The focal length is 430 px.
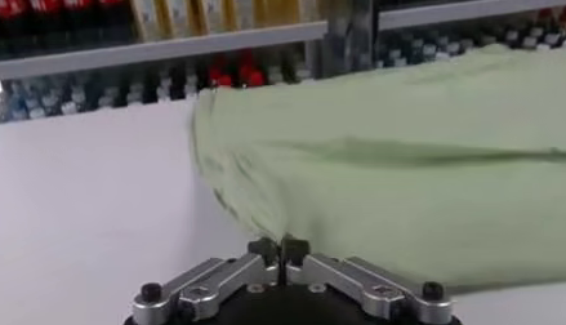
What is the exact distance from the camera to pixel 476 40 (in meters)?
1.249

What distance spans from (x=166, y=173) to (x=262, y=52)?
0.921 m

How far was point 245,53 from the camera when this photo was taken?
1.159m

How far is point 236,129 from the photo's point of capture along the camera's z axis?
1.293 ft

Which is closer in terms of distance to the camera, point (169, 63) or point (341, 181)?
point (341, 181)

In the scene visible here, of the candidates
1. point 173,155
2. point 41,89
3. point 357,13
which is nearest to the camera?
point 173,155

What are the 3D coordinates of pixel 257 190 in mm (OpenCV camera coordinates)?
(-19, 20, 311)

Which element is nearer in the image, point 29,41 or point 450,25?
point 29,41

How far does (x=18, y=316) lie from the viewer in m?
0.234

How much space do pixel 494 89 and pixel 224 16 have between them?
65.8cm

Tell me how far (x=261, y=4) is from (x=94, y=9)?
36.7 cm

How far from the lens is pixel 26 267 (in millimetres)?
266

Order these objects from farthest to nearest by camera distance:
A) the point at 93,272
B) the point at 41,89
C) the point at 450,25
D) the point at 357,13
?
the point at 450,25, the point at 41,89, the point at 357,13, the point at 93,272

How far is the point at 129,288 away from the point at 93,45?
2.692ft

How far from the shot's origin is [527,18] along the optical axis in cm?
131.0

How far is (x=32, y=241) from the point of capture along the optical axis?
0.285 m

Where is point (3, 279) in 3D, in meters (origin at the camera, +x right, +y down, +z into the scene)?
(-0.177, 0.074, 0.258)

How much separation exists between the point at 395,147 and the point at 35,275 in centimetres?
27.8

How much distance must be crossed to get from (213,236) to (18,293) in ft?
0.402

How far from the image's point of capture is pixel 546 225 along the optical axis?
0.282 m

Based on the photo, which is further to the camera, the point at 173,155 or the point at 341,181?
the point at 173,155

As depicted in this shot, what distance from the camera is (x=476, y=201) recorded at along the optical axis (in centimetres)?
30.0

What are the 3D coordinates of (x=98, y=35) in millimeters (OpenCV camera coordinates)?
(-412, -283, 910)
